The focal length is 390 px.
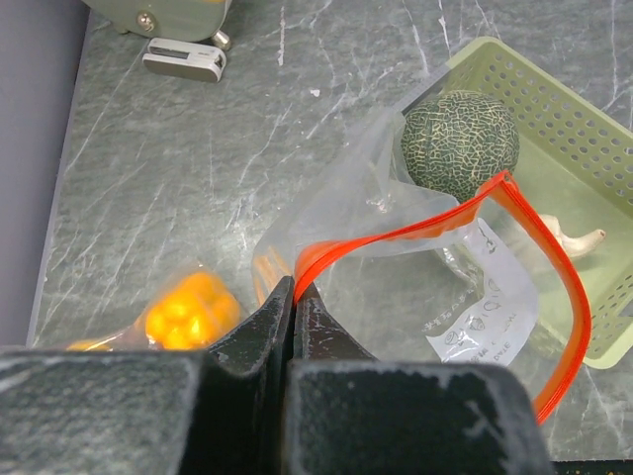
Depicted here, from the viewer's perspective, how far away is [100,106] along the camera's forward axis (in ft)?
1.68

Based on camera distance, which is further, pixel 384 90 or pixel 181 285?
pixel 384 90

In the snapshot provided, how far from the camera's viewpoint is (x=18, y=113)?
461mm

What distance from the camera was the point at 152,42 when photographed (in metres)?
0.51

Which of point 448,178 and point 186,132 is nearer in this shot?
point 448,178

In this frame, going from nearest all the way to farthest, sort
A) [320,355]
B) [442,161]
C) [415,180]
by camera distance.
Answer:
1. [320,355]
2. [442,161]
3. [415,180]

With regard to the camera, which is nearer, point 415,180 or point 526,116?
point 415,180

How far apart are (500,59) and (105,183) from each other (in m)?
0.48

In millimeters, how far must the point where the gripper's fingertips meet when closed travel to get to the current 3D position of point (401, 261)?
292

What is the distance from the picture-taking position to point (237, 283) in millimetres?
431

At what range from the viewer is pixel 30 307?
461 mm

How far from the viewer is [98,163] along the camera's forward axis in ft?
1.59

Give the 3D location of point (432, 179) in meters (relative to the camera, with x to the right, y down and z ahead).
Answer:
(0.108, -0.056, 0.358)

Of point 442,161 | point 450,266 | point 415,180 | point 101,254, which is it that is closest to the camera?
point 442,161

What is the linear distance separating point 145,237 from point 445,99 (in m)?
0.36

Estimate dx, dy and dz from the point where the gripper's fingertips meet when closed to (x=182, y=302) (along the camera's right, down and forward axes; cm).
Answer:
(-11.7, 3.5, 18.5)

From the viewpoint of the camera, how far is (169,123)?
0.50 m

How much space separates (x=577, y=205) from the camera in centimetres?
43.5

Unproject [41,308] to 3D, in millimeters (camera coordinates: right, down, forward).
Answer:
(-311, 77, 434)

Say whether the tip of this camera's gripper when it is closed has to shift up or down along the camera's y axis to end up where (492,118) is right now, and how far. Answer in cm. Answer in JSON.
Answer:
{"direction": "up", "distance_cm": 12.6}

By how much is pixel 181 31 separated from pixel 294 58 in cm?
14.8

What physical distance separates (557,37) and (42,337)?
0.74 metres

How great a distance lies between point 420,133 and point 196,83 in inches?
12.64

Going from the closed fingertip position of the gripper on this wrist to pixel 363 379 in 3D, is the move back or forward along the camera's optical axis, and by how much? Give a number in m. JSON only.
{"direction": "back", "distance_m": 0.117}

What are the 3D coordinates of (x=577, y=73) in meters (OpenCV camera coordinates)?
(0.336, -0.214, 0.492)

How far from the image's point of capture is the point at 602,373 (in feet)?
1.26

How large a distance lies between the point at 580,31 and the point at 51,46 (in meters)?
0.71
